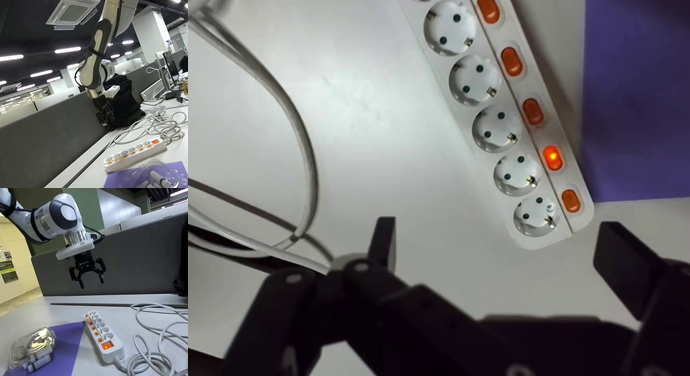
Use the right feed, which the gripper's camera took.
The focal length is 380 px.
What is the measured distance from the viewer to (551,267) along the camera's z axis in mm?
396

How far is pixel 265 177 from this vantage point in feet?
1.230

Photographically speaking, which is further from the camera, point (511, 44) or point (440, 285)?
point (440, 285)

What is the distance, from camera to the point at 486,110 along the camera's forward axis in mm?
318

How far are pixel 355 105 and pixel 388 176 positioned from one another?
0.073m

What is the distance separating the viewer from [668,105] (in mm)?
333

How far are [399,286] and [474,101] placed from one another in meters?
0.237

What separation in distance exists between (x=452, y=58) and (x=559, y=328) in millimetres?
239

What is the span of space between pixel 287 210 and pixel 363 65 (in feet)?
0.546

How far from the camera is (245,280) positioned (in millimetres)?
421

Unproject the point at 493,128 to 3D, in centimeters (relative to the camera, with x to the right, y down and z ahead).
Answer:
(4.6, -5.1, 32.7)

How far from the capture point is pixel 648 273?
129 millimetres

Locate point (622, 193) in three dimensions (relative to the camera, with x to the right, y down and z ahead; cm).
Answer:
(17.1, 0.6, 36.4)

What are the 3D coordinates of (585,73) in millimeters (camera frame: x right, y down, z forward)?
(123, -97, 327)

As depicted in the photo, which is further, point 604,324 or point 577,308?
point 577,308

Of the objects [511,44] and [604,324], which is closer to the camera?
[604,324]

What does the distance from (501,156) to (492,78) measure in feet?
0.208

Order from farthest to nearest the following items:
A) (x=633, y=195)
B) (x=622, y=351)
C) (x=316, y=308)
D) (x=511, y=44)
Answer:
(x=633, y=195)
(x=511, y=44)
(x=316, y=308)
(x=622, y=351)

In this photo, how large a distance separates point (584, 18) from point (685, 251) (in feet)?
0.802

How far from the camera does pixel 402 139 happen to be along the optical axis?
35.5cm

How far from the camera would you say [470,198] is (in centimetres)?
37.3

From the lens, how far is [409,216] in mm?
383

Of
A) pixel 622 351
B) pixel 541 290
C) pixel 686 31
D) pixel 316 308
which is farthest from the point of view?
pixel 541 290
